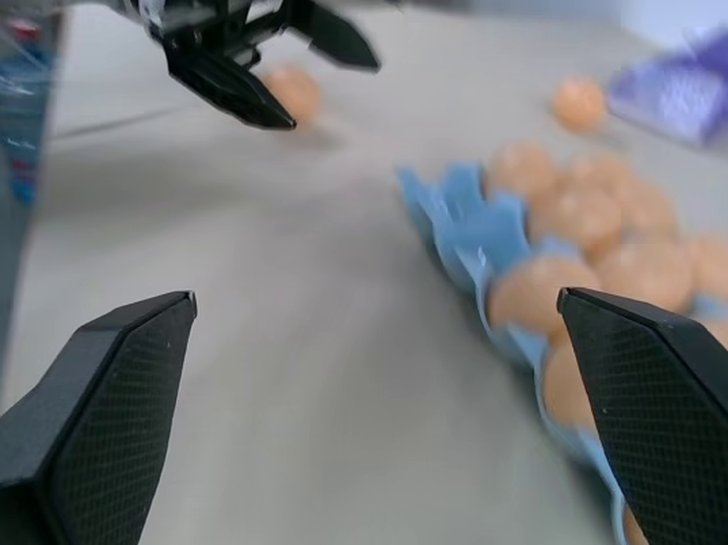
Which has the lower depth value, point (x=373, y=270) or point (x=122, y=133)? point (x=373, y=270)
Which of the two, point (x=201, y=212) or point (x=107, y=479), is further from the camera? point (x=201, y=212)
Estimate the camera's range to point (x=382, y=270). approximately 27.9 cm
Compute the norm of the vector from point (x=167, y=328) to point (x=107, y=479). approximately 2.7 cm
